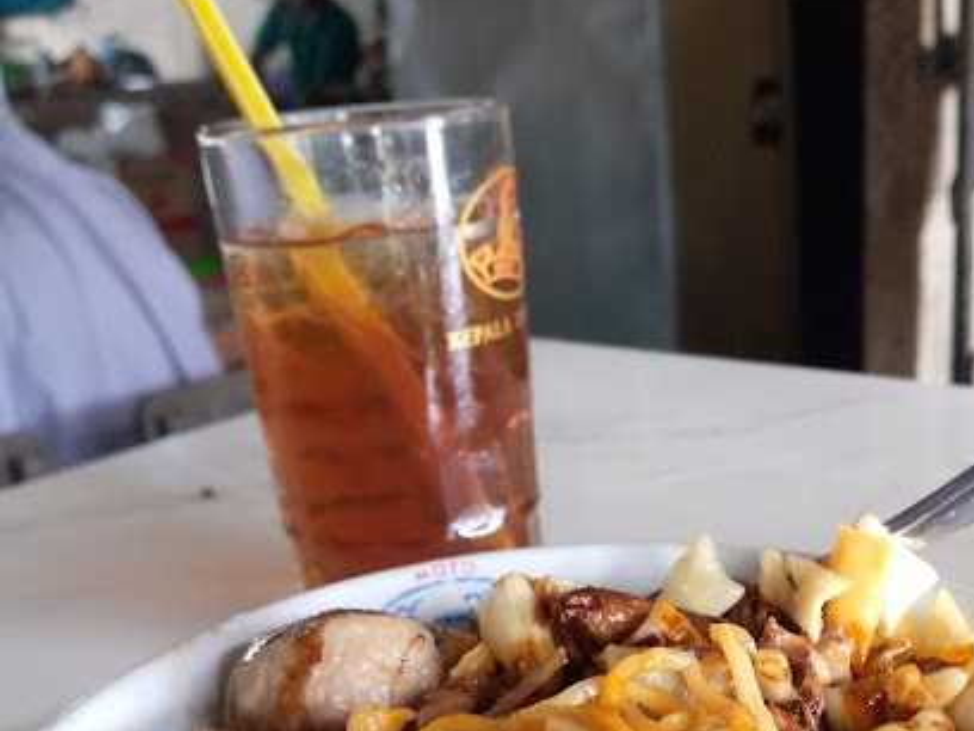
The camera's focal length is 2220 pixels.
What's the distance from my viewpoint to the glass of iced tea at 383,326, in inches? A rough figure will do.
19

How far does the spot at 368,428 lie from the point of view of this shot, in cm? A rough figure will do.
48

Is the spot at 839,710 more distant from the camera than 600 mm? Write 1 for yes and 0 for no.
0

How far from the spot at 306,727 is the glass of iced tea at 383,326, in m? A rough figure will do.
0.12

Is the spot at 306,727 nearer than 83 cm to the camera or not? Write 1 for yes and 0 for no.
1

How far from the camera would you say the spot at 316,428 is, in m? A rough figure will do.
0.49

